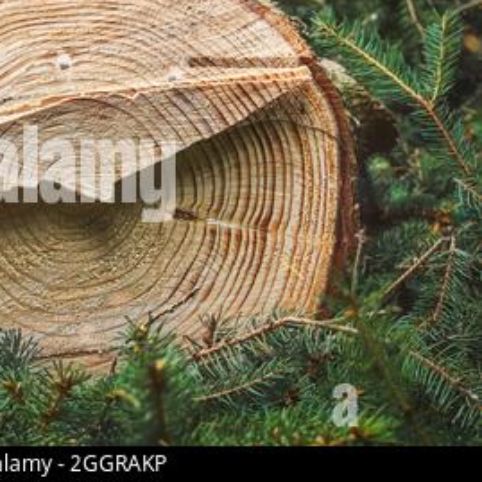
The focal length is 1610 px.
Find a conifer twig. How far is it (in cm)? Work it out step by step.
Pixel: (271, 328)
Edge pixels: (194, 353), (352, 327)
Span in pixels = sqrt((352 - 194)^2 + (353 - 327)^2) = 160 px
Actual span ≈ 12.4 cm
Distance from the camera = focal length * actual span / span in pixels = 1610 * 12.4 / 160 = 124.8 cm
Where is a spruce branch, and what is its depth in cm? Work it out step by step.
Pixel: (396, 74)
Edge pixels: (323, 11), (472, 165)
Span in pixels = sqrt((472 - 323)^2 + (165 - 11)^2) = 214 px
Actual span ≈ 18.5 cm
Distance from the camera = focal length * actual span / span in pixels = 1610 * 18.5 / 214 = 139.2 cm
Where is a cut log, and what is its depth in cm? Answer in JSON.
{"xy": [79, 94], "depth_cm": 131.9}
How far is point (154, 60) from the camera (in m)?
1.328
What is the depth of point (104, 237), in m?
1.365
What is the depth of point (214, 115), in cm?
130.7
